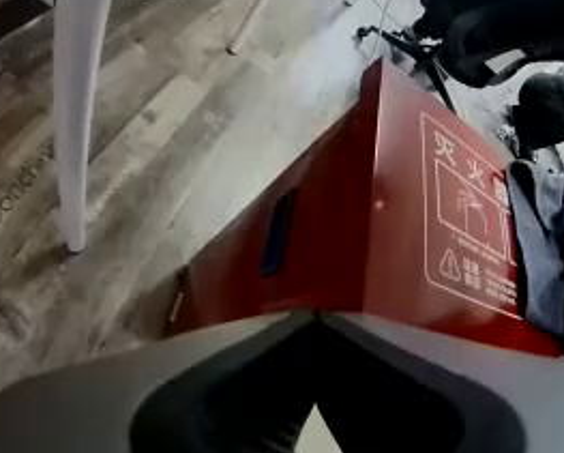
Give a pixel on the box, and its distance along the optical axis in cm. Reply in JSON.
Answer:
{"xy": [408, 237], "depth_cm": 16.3}

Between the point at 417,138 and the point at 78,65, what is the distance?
0.747 feet

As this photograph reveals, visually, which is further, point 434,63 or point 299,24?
point 434,63

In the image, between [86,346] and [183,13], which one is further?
[183,13]

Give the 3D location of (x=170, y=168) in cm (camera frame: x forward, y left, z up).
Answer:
(69.4, 24.8, 12.2)

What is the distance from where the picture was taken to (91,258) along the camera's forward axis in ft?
1.831

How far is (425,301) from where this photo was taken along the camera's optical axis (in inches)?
6.15

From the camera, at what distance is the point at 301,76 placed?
1.050m

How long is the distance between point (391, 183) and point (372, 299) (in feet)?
0.216

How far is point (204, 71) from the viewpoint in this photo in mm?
836

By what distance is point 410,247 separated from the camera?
161mm

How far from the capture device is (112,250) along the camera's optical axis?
1.913 feet

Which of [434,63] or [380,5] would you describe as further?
[380,5]

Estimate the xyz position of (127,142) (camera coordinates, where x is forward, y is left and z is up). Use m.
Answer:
(0.660, 0.339, 0.171)

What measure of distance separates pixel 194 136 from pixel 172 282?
1.141 ft

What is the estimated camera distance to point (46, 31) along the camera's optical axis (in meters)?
0.620

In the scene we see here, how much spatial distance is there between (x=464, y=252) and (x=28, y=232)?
648mm

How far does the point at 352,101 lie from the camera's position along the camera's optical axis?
45.46 inches
